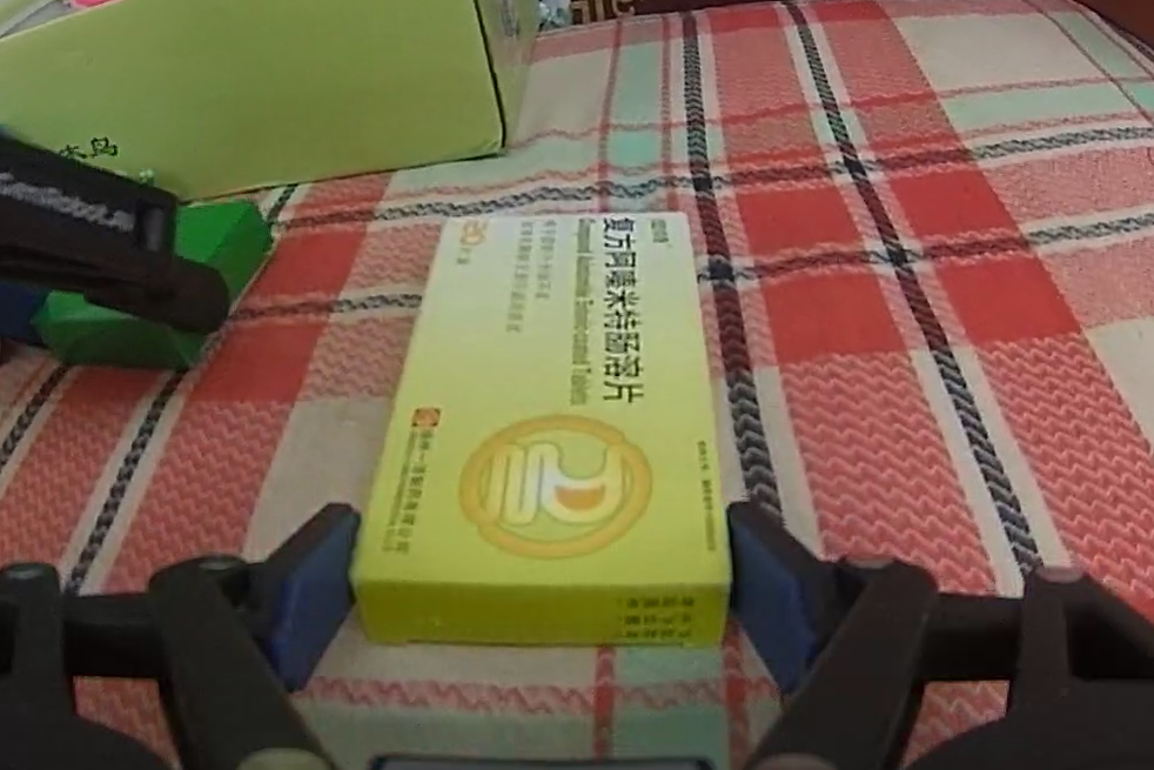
From the camera's own point of view, is the green box at column 368, row 48 toward its left or right? Answer: left
Should the camera pan left to bring the green box at column 368, row 48 to the centre of the shot? Answer: yes
